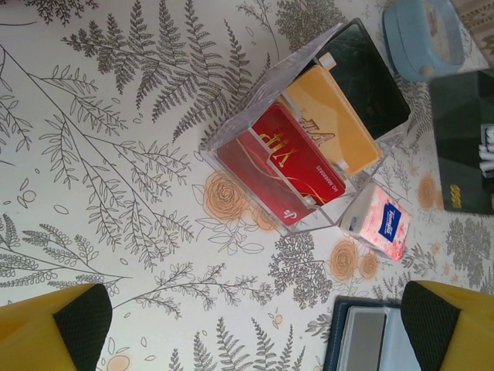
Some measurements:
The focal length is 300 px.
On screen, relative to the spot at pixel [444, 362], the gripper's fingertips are higher.
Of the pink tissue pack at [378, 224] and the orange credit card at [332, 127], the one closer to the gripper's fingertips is the orange credit card.
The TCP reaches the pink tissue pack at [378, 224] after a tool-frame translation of 11.9 cm right, 8.3 cm down and 16.8 cm forward.
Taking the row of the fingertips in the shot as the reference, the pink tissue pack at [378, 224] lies above it.
